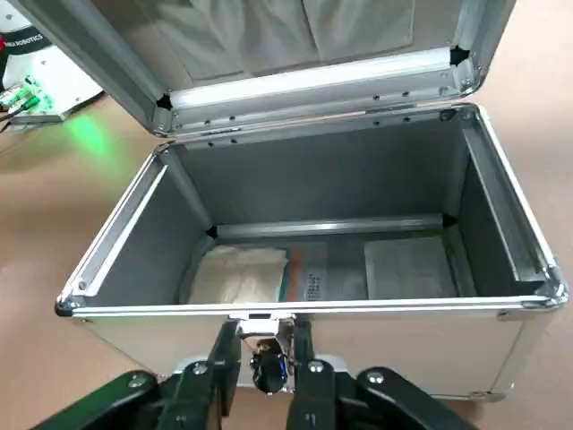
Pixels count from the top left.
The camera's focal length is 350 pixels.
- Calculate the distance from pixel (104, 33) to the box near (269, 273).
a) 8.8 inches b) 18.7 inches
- a
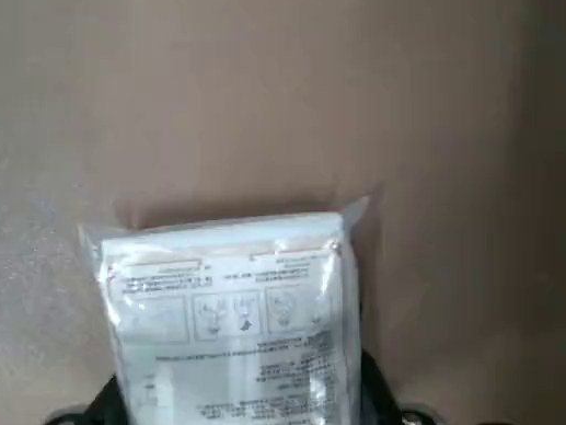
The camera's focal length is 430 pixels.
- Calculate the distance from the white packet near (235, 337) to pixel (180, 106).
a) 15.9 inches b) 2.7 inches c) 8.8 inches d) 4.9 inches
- b
